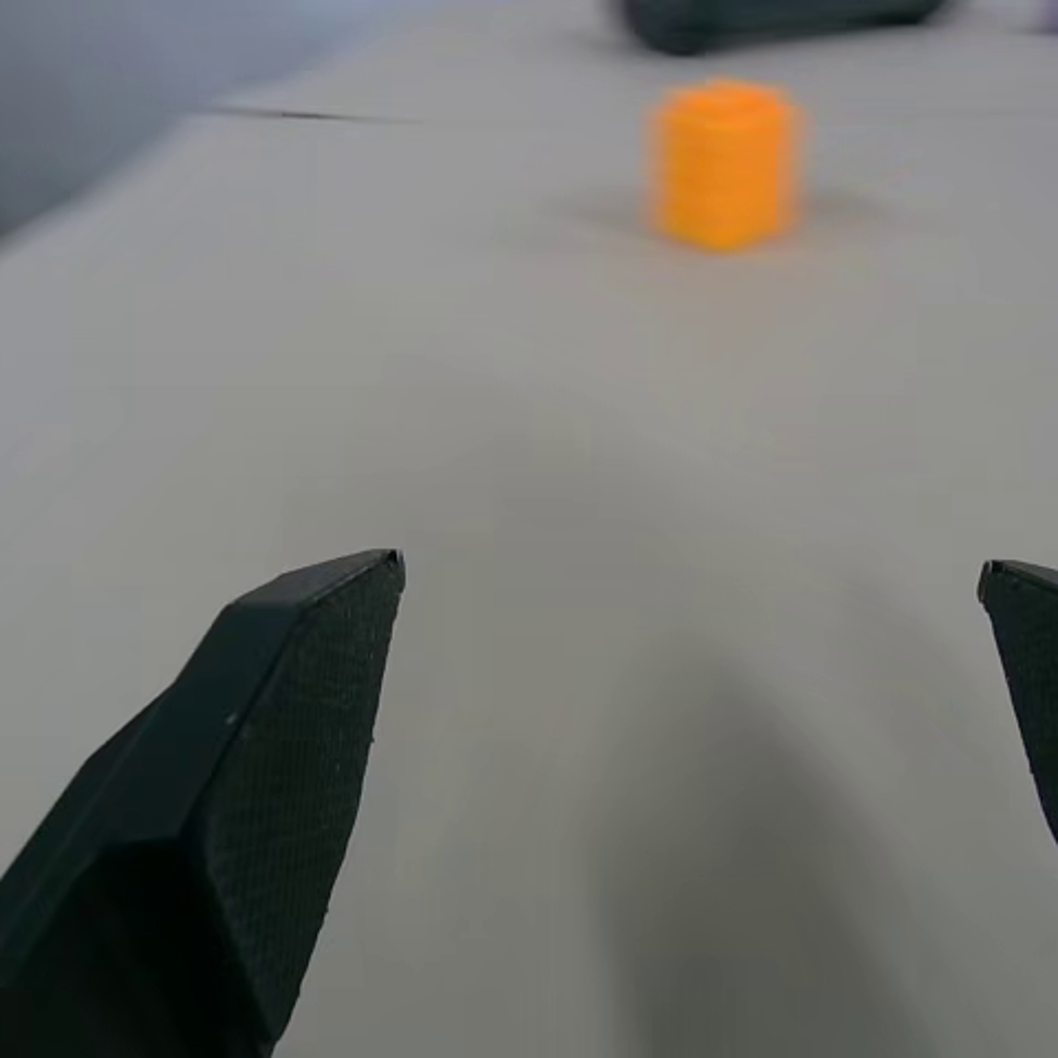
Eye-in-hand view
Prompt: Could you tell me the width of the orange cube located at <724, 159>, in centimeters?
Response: 4.5 centimetres.

